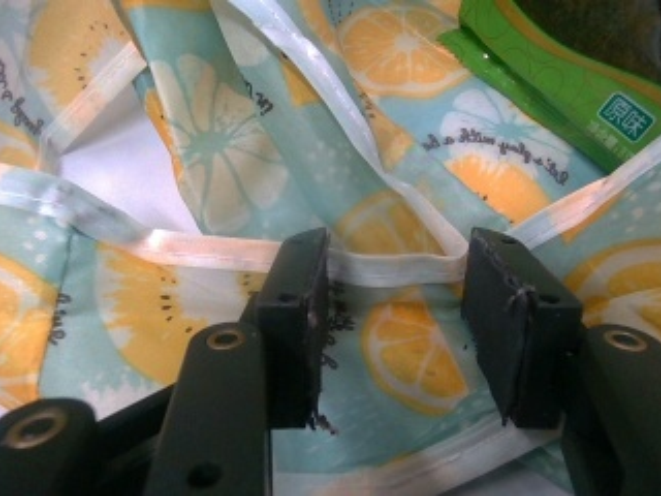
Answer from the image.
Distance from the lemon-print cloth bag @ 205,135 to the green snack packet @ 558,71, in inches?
approx. 4.1 inches

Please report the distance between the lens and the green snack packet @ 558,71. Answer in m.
approx. 0.125 metres

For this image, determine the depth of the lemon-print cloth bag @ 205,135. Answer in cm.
approx. 13.2 centimetres

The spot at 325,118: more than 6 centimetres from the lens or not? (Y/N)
Y

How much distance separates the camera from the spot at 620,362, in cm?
approx. 6.1 centimetres

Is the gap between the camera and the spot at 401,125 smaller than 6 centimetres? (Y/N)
N

